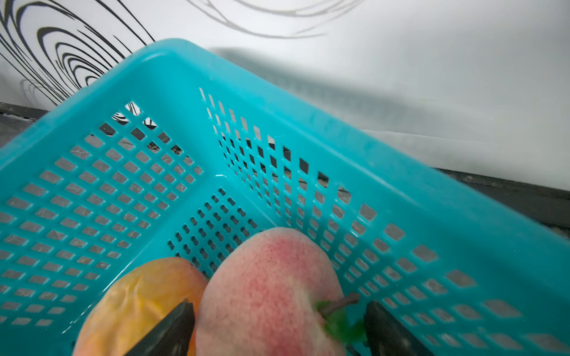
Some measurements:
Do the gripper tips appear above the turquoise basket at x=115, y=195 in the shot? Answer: no
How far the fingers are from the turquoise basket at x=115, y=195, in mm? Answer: ~143 millimeters
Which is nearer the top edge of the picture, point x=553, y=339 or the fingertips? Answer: the fingertips
